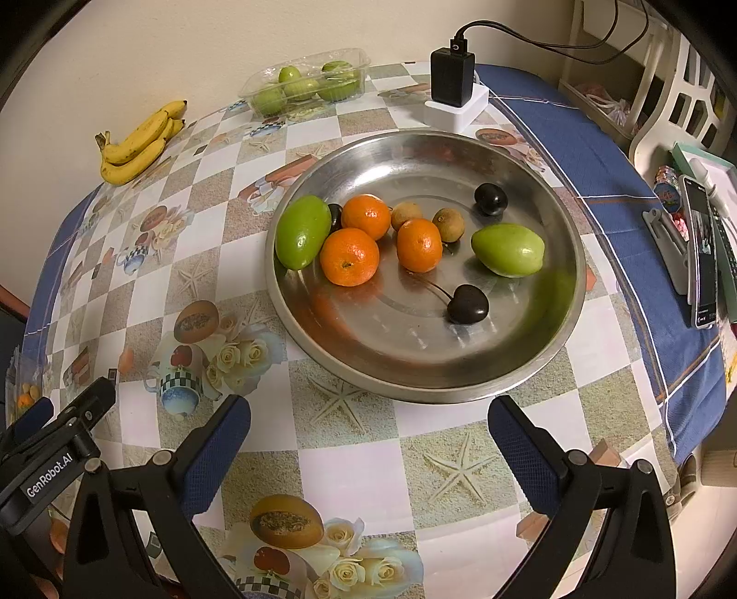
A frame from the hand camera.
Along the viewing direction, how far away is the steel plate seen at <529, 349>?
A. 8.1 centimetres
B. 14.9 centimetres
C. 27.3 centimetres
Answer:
B.
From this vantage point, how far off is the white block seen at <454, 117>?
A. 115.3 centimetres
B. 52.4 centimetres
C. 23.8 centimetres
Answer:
C.
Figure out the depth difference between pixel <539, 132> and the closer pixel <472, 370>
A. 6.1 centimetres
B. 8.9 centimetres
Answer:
B.
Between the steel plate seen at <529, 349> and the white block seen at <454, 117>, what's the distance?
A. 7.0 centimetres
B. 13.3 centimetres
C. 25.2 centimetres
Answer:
C.
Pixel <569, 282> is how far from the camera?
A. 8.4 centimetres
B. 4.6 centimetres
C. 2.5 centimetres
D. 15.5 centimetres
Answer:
D.
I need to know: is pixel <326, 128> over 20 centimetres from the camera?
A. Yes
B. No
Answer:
A.
